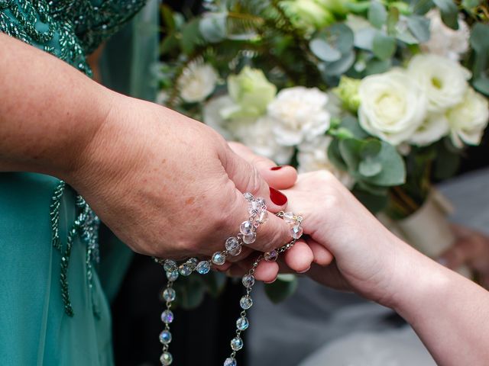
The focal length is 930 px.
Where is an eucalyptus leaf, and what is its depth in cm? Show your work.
Location: (389, 167)
Edges: (386, 186), (391, 145)
Apparent size = √((391 - 386)² + (186 - 145)²) = 41 px
Real size ≈ 4.0 cm
Depth = focal length · real size / apparent size = 930 · 4.0 / 41 = 90.7 cm
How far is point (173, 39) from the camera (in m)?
1.055
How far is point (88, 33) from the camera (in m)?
0.804
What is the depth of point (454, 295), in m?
0.769
